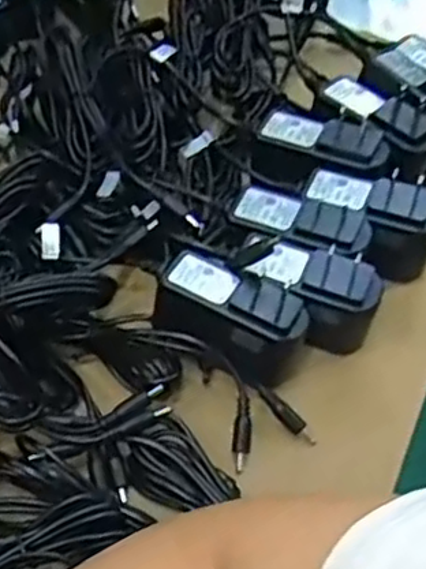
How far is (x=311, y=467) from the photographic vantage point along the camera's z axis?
15.68 inches

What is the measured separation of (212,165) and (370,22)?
0.637 ft

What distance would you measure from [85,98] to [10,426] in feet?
0.704

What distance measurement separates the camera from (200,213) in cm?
47.1

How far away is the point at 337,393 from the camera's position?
1.395 feet

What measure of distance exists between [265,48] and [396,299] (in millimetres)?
196

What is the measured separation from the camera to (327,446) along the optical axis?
1.333 ft

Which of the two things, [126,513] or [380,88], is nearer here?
[126,513]

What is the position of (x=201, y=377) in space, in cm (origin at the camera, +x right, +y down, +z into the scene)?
(-0.6, 4.8, 42.1)

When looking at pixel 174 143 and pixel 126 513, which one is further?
pixel 174 143

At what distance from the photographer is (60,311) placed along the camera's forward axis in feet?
1.285

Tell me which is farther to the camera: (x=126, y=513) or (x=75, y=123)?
(x=75, y=123)

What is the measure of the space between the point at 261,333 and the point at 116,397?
3.20 inches

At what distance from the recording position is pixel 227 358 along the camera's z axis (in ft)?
1.319

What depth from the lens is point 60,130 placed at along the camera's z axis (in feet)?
1.611

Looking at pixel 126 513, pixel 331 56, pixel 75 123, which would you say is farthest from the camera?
pixel 331 56

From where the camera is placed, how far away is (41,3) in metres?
0.546

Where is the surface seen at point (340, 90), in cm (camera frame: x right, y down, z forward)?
(7.1, -10.7, 50.8)

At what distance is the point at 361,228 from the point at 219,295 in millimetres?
87

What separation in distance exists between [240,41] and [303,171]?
4.22 inches

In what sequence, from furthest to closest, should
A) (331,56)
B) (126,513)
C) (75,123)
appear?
(331,56), (75,123), (126,513)

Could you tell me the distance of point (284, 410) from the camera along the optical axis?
15.87 inches

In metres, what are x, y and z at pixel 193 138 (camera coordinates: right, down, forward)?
(-0.012, -0.080, 0.493)
